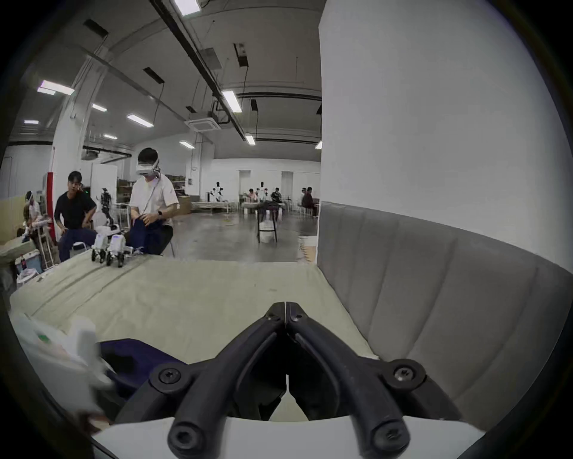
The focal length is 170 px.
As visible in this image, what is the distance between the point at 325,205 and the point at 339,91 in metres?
0.810

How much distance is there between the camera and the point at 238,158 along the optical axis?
26.725 ft

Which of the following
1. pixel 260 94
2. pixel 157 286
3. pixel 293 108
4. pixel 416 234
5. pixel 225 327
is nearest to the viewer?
pixel 416 234

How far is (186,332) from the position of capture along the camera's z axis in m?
0.403

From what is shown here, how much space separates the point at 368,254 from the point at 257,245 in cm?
265.5

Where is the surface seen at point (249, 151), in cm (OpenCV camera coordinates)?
(-192.0, -412.6, 815.9)

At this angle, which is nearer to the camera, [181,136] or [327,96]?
[327,96]

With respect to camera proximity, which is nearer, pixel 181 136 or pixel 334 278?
pixel 334 278

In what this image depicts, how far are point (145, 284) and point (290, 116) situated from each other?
9556 mm

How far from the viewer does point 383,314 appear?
363 millimetres

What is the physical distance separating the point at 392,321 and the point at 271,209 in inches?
112.53

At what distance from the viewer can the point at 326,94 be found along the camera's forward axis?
113.5 cm

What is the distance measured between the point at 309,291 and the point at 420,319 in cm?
51.5

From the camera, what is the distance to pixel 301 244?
10.350 feet

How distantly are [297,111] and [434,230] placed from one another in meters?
9.215

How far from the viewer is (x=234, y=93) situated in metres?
3.186

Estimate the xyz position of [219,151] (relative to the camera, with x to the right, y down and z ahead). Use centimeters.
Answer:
(-357.3, -416.3, 798.8)

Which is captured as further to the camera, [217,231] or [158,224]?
[217,231]

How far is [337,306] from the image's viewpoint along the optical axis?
60.8 cm

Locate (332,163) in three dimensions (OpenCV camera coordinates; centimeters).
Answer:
(32.3, -46.3, 110.9)

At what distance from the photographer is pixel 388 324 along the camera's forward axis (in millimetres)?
333

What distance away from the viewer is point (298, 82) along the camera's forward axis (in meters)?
4.780

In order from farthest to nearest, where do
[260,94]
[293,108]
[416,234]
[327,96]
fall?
[293,108] > [260,94] > [327,96] > [416,234]
